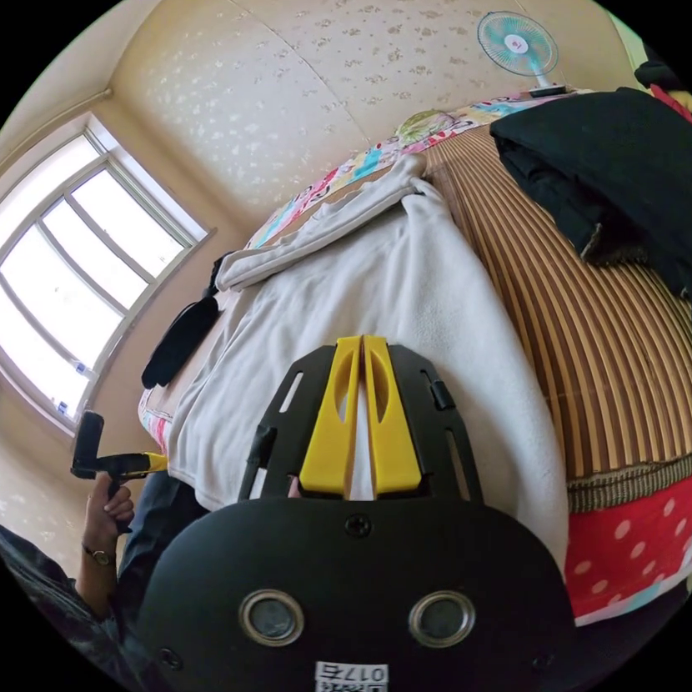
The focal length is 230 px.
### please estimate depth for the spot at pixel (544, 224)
~0.136 m

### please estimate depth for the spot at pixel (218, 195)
~1.525 m

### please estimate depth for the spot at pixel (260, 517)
~0.045 m

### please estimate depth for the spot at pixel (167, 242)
~1.461 m

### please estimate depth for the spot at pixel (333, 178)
~1.085 m

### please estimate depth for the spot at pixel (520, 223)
~0.153 m

